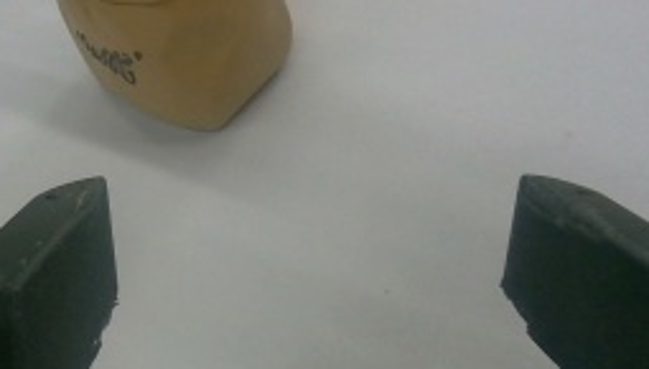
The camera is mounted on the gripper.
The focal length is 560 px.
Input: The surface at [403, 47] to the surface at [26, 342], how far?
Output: 187 mm
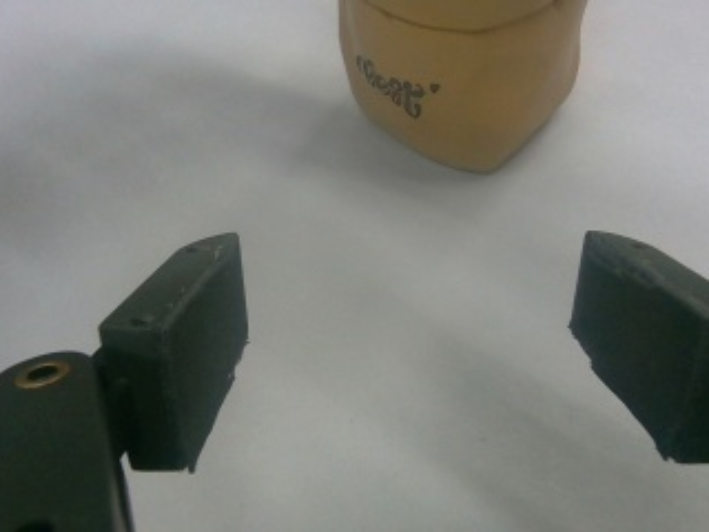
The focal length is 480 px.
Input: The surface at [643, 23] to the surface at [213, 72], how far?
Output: 193 mm
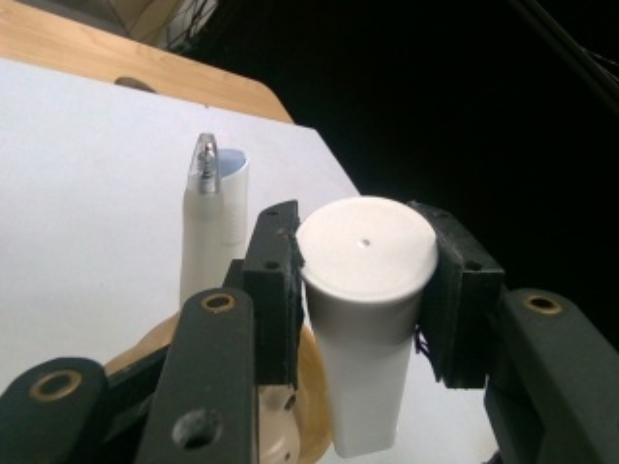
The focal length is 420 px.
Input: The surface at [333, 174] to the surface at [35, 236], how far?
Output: 353 mm
